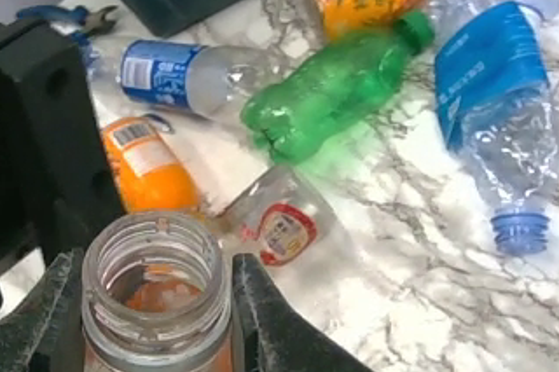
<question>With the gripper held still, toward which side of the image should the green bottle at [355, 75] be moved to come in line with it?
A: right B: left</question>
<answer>B</answer>
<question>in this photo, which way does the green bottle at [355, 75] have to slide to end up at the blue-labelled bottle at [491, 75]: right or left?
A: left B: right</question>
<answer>B</answer>
